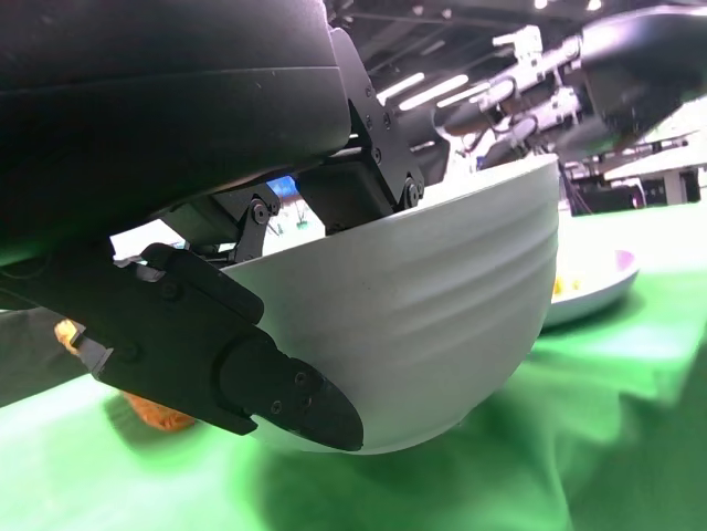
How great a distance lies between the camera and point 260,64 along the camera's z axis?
6.2 cm

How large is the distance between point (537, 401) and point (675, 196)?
1613 millimetres

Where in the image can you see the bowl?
[442,321]

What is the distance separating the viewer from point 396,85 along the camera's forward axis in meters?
5.806

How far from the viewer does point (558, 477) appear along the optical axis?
171mm

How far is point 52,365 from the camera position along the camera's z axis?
74.7 centimetres

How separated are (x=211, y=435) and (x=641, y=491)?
0.799ft

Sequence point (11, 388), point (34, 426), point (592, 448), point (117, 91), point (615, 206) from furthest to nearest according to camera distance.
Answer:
point (615, 206) > point (11, 388) > point (34, 426) > point (592, 448) > point (117, 91)

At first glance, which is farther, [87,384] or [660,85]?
[87,384]

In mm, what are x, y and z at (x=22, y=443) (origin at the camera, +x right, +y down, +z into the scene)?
(-279, 145, 353)

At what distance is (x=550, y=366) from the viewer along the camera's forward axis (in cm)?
26.1

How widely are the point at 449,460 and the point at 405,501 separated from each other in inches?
1.19

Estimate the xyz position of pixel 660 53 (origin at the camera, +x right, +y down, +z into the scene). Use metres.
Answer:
(0.192, -0.136, 0.273)

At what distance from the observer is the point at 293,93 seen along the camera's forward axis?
6.6 centimetres

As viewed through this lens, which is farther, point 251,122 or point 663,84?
point 663,84

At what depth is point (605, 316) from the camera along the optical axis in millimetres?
313

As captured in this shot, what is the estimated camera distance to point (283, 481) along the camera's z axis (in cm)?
21.7

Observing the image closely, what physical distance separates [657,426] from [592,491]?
0.055 m
